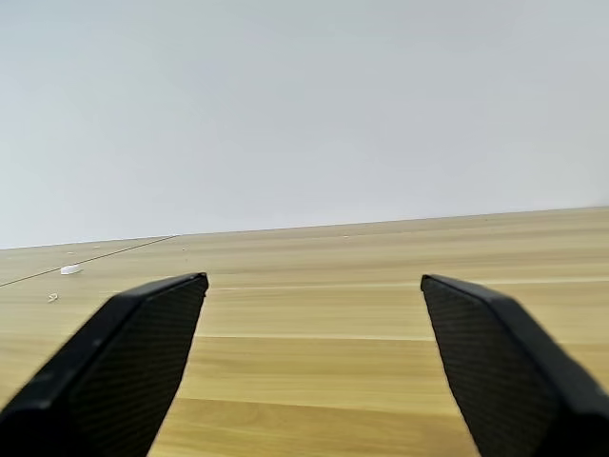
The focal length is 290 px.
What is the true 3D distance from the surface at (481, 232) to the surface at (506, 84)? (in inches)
10.4 inches.
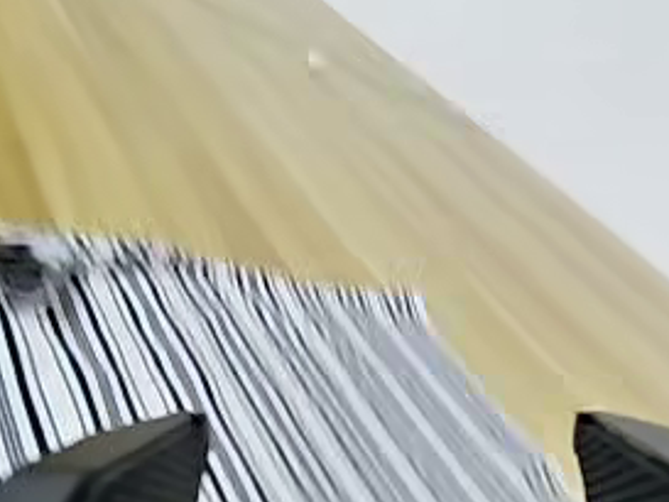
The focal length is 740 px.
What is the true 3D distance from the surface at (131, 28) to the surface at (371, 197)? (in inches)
9.2 inches.
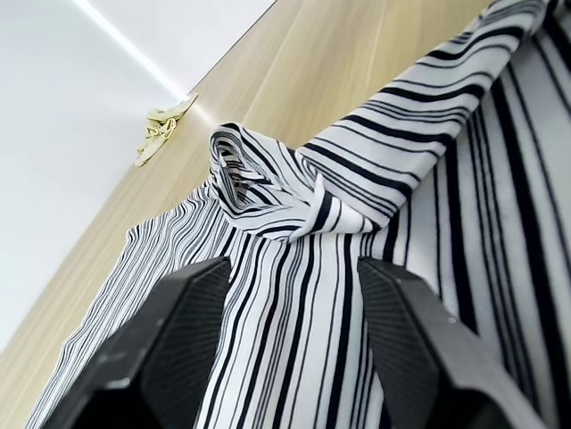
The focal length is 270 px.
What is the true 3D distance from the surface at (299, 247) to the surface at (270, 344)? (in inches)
1.9 inches.
